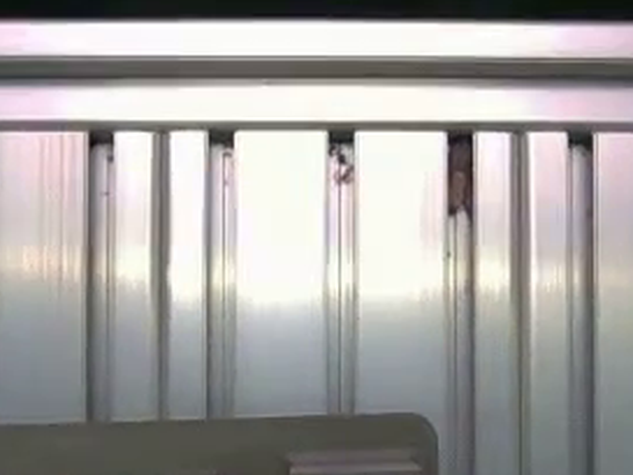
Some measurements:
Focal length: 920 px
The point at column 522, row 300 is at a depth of 12.2 in.
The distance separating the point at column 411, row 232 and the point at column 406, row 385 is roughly 2.0 in.
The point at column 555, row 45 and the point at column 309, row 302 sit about 4.7 in from each other.
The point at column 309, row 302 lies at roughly 12.1 in from the camera.
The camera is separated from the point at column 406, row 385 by 11.9 in.
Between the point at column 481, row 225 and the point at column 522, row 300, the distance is 1.1 in.
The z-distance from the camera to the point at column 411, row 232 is 12.3 in.
